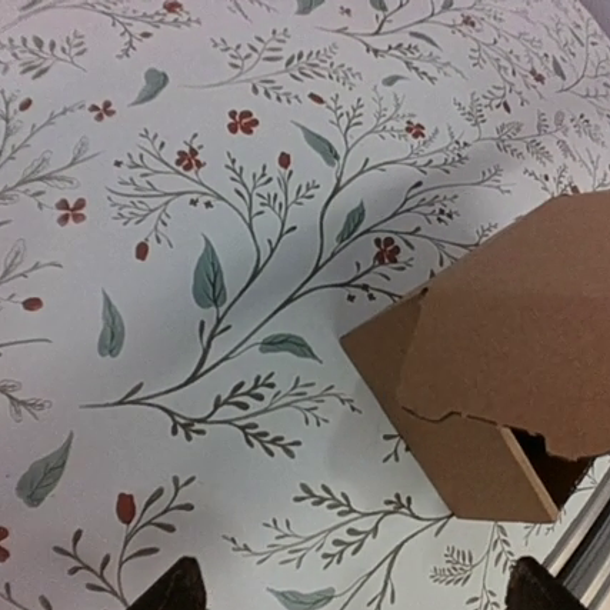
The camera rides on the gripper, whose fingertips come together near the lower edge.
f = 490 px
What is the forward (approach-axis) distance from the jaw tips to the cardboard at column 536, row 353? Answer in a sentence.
For the fingertips to be even with the cardboard at column 536, row 353, the arm must advance 0.041 m.
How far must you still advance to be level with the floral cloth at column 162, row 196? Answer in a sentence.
The approach-axis offset between the TCP and the floral cloth at column 162, row 196 is 0.138 m.
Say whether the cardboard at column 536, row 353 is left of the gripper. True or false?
False
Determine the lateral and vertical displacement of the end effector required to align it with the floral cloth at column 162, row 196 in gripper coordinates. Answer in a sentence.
The sideways and vertical offset from the gripper's axis to the floral cloth at column 162, row 196 is 0.084 m to the left and 0.060 m up.
